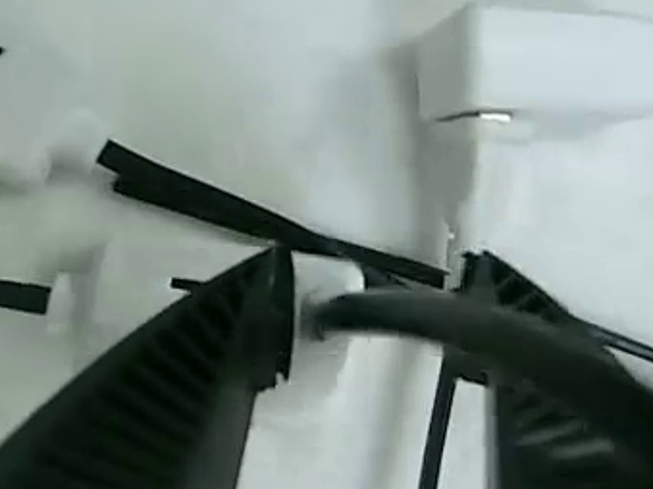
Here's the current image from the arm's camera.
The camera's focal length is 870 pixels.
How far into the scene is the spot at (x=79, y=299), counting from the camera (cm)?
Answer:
17.5 centimetres.
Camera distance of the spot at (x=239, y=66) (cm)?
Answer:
18.6 centimetres.
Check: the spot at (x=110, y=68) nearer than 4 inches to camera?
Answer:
No.
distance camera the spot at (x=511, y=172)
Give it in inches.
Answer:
6.8 inches.
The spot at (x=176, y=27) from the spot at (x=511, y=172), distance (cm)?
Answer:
7.8 centimetres.
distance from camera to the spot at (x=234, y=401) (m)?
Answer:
0.114 metres.
